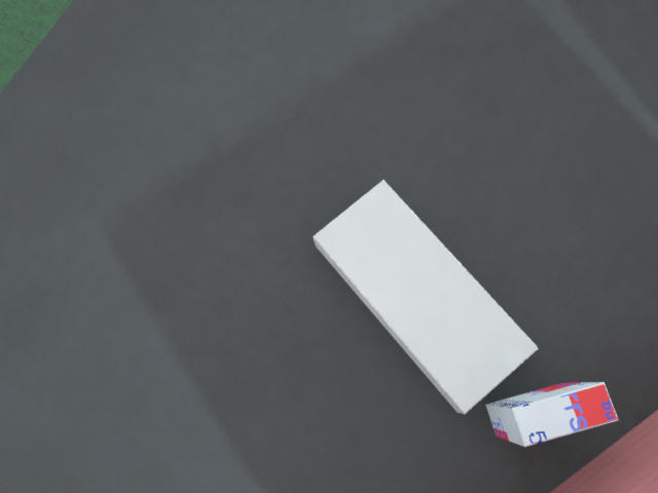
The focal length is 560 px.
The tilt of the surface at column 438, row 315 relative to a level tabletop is 0°.
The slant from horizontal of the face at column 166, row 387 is 0°.
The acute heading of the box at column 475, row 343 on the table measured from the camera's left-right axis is 50°.
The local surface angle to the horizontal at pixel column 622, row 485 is 90°.
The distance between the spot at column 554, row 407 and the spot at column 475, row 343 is 6.2 centimeters.
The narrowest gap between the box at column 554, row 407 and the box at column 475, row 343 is 0.8 centimeters.
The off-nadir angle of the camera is 14°.
